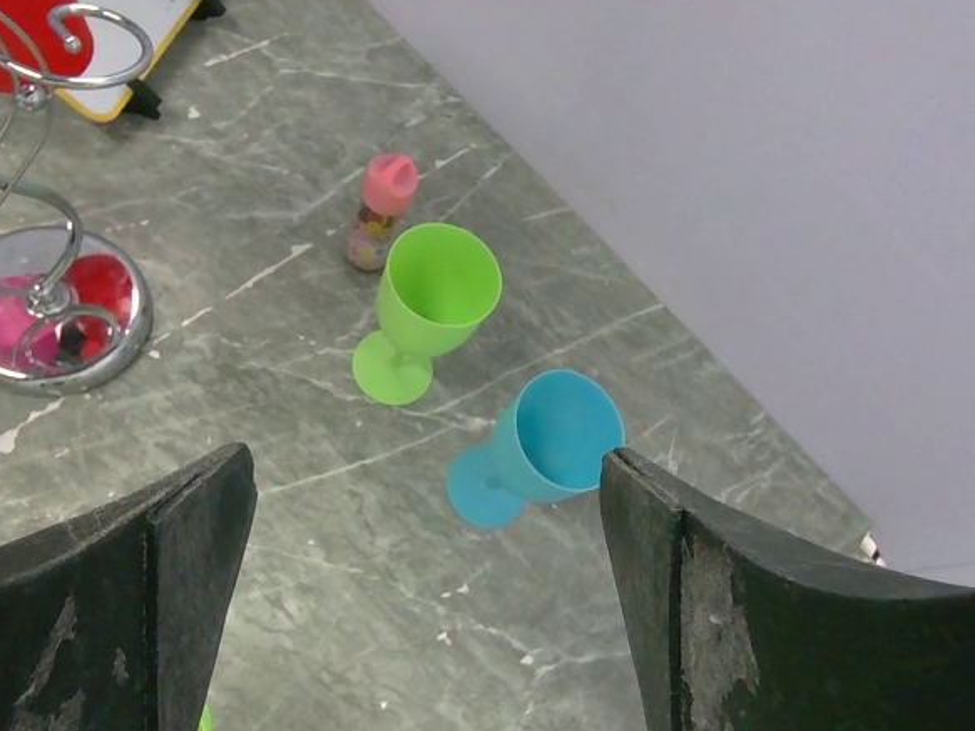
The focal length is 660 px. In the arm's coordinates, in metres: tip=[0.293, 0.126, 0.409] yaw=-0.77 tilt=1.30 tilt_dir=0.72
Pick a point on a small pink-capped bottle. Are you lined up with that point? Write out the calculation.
Small pink-capped bottle: at (390, 186)
Spot straight below the gripper: (297, 599)
Error right in the picture ≈ 0.034 m
Error up in the picture ≈ 0.301 m
Picture right, in the arm's axes = (cos(yaw), sin(yaw)) = (cos(-0.77), sin(-0.77)) = (0.718, -0.696)
Picture up, in the arm's axes = (-sin(yaw), cos(yaw)) = (0.696, 0.718)
Move = error right · picture right + error up · picture up = 0.034 · (0.718, -0.696) + 0.301 · (0.696, 0.718) = (0.234, 0.192) m
New position = tip + move = (0.293, 0.126) + (0.234, 0.192) = (0.527, 0.318) m
Distance to move = √(0.234² + 0.192²) = 0.303 m
Lined up (within 0.02 m)? 0.303 ≥ 0.02, so no
